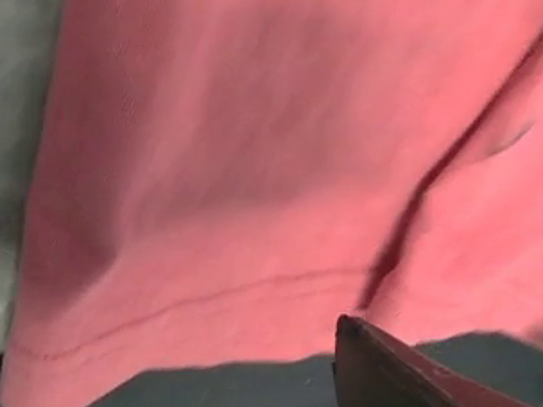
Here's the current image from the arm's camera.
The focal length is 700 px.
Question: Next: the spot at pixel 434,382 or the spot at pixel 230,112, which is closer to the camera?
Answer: spot at pixel 434,382

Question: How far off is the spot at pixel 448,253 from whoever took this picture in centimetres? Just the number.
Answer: 21.5

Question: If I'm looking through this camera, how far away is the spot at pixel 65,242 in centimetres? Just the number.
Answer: 15.4

